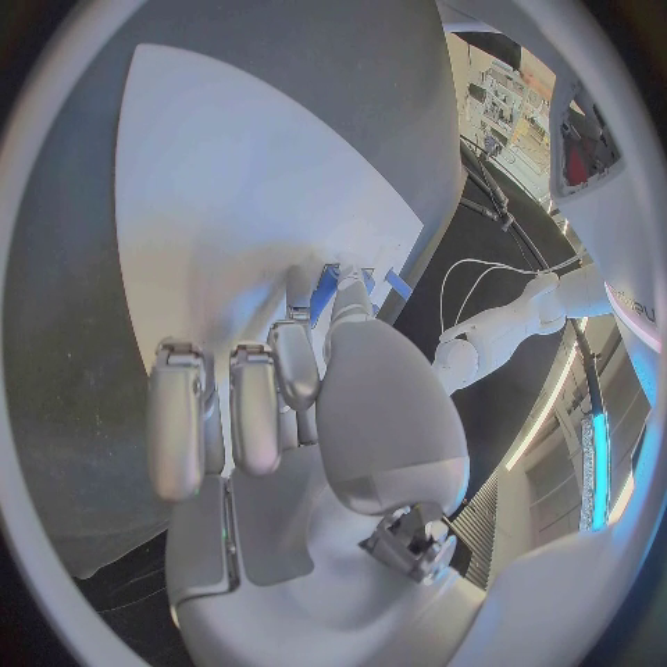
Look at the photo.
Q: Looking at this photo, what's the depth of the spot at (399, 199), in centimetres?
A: 18.7 centimetres.
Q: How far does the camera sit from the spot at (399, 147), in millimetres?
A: 136 millimetres.
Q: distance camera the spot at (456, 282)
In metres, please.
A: 0.642 metres.
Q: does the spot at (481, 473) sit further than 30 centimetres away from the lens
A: Yes.
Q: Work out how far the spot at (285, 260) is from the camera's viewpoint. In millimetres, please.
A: 117 millimetres.
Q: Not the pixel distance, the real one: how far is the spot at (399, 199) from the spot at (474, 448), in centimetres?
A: 115.3 centimetres.
